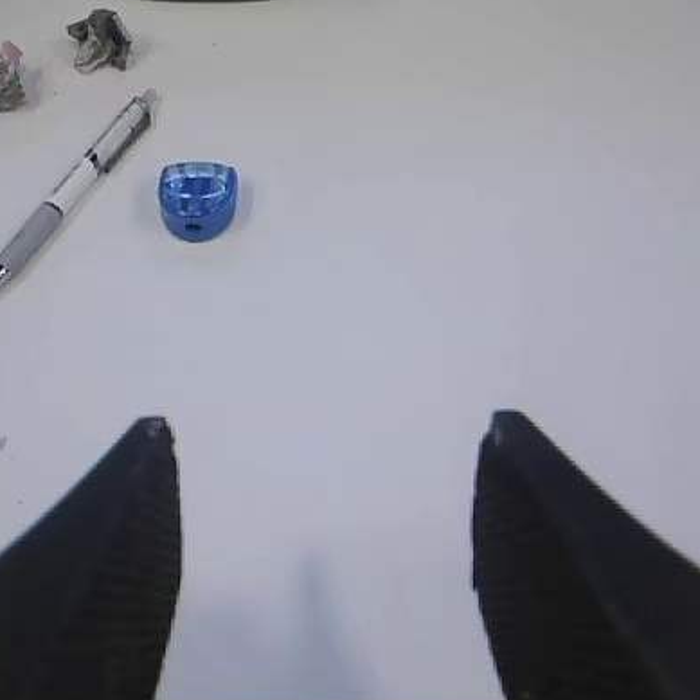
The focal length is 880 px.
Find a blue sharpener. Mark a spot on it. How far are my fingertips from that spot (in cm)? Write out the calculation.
Where the fingertips would meet: at (321, 438), depth ≈ 12.1 cm
Blue sharpener: at (197, 200), depth ≈ 41.5 cm
Ahead = object depth − fingertip depth = 41.5 − 12.1 = 29.4 cm
Right of the fingertips ≈ -6.2 cm
Down from the fingertips ≈ -5.0 cm
Total distance = √(ahead² + right² + down²) = √(29.4² + (-6.2)² + (-5.0)²) = 30.5 cm
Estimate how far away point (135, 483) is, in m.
0.095
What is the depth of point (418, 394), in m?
0.373
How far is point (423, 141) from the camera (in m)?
0.468
